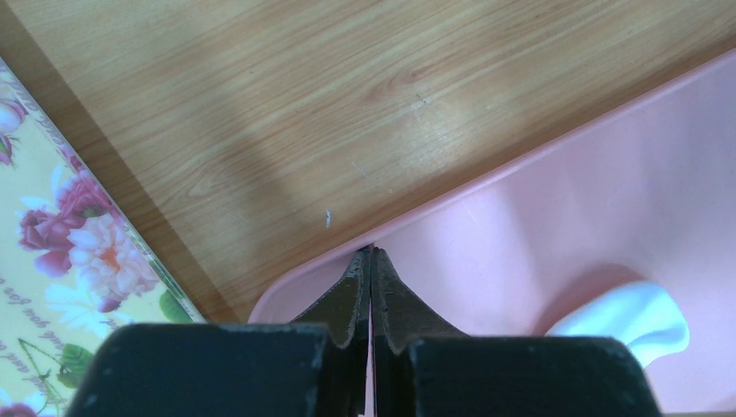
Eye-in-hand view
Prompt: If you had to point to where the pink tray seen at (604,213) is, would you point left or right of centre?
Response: right

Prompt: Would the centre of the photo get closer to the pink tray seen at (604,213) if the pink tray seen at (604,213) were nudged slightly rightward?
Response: no

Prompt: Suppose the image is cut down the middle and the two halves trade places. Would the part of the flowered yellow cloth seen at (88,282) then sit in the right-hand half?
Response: yes

